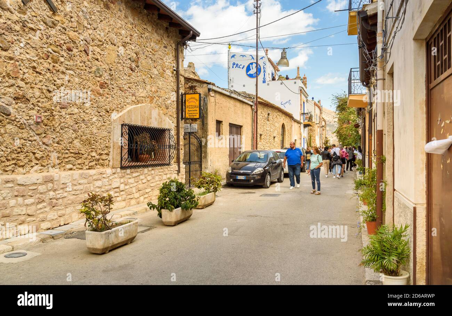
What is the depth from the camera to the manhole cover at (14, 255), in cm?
534.4
